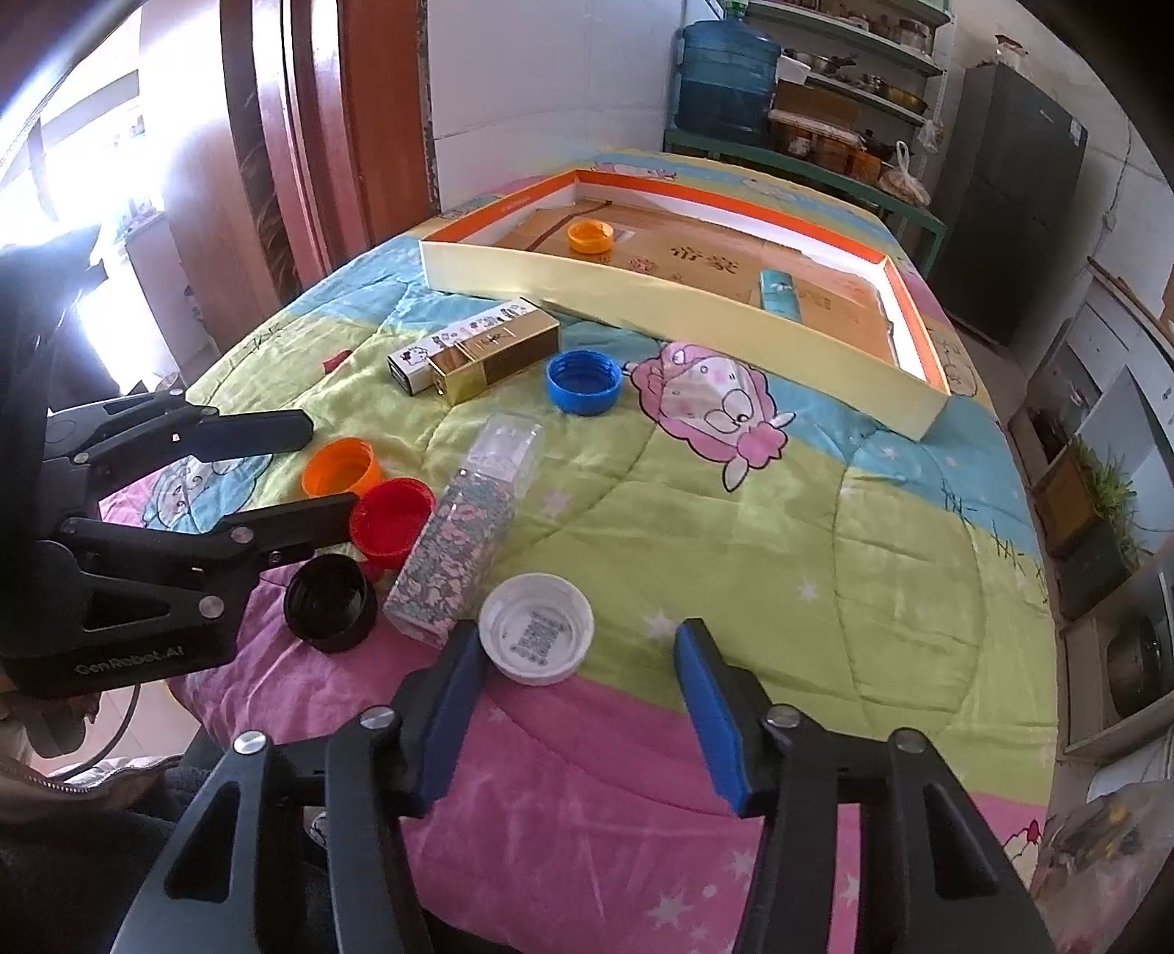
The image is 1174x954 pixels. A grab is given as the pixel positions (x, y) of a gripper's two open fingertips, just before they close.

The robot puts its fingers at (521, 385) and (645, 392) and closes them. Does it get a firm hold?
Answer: Yes

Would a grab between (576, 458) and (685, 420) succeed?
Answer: No

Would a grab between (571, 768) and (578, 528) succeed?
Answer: Yes

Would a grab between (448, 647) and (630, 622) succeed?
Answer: No

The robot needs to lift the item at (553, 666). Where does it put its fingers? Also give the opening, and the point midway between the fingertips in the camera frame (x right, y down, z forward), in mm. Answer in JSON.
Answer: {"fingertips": [[542, 545], [555, 739]], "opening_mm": 59, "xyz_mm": [-10, 34, 123]}

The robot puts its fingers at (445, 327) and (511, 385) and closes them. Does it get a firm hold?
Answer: Yes

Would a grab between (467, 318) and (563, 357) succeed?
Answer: Yes

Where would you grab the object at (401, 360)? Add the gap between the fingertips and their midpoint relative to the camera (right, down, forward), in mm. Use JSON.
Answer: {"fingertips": [[448, 324], [519, 382]], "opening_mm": 66, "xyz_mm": [-48, -76, 198]}

